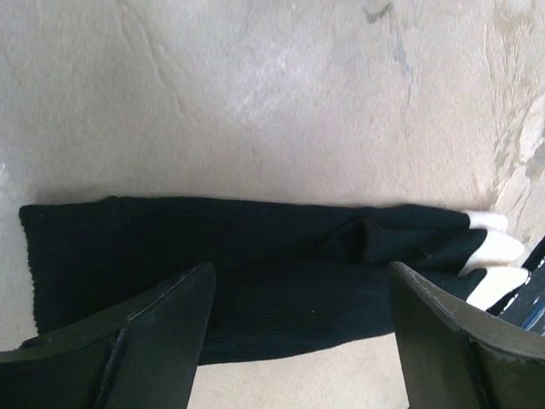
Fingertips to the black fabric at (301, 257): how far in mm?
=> 18 mm
